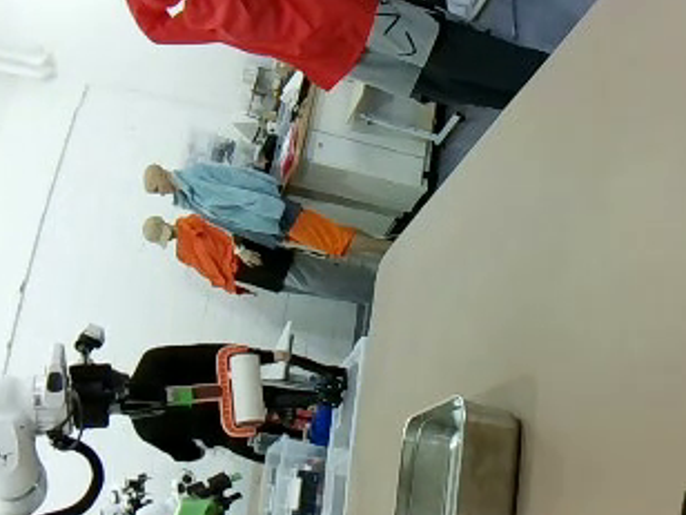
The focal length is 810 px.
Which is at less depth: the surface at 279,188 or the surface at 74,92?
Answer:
surface at 279,188
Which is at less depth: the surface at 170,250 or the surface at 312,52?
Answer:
surface at 312,52
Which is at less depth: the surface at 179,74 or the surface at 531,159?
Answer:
surface at 531,159
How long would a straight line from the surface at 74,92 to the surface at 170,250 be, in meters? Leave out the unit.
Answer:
1.37
